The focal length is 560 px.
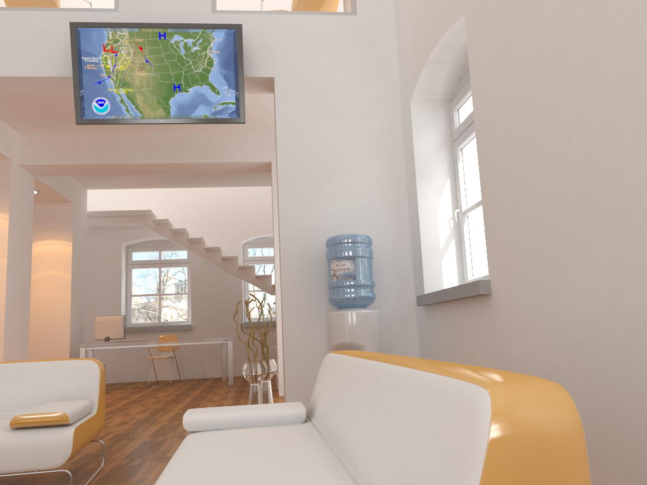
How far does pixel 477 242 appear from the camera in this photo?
4.56 meters

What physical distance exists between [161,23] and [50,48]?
1.01 m

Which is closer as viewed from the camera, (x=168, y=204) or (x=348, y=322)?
(x=348, y=322)

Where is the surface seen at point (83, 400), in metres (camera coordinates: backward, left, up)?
(-3.19, 1.37, -0.90)

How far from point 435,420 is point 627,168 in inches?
53.8

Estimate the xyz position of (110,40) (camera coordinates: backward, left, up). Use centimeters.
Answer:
(-460, 175, 166)

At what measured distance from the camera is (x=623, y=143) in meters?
1.96

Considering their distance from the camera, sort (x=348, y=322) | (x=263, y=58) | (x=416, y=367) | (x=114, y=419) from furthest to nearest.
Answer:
(x=114, y=419) → (x=263, y=58) → (x=348, y=322) → (x=416, y=367)

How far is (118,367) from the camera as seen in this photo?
10.5 metres

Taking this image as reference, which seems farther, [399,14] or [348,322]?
[399,14]

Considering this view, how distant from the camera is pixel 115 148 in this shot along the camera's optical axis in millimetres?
7165

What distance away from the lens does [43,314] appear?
8.68 m

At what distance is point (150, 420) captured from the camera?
529cm

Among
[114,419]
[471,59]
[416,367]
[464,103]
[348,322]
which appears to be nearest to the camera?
[416,367]

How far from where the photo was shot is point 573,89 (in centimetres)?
226

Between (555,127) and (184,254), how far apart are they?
11.4 metres

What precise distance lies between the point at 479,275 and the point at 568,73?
95.8 inches

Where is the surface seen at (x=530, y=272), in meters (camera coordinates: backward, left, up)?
(-2.67, -0.99, -0.14)

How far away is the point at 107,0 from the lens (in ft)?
16.1

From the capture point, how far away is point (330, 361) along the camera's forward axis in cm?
251

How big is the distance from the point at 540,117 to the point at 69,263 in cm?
809

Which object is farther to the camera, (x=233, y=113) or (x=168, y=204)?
(x=168, y=204)

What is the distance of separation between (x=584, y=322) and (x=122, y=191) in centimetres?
1019
